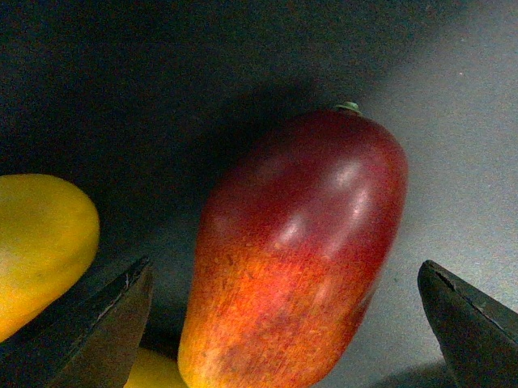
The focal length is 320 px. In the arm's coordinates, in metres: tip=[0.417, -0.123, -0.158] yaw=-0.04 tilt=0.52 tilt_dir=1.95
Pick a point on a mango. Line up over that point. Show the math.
Mango: pixel (299, 243)
Going straight down, the gripper lands at: (284, 270)
Offset right in the image ≈ 0.006 m
Offset up in the image ≈ 0.010 m
Image right, in the arm's axes = (cos(yaw), sin(yaw)) = (cos(-0.04), sin(-0.04)) = (0.999, -0.040)
Image up, in the arm's axes = (-sin(yaw), cos(yaw)) = (0.040, 0.999)
Move = offset right × image right + offset up × image up = 0.006 × (0.999, -0.040) + 0.010 × (0.040, 0.999) = (0.006, 0.010) m
Target = tip + move = (0.417, -0.123) + (0.006, 0.010) = (0.423, -0.113) m
Length of the move = √(0.006² + 0.010²) = 0.012 m
Lined up before the move (within 0.02 m)? 0.012 < 0.02, so yes
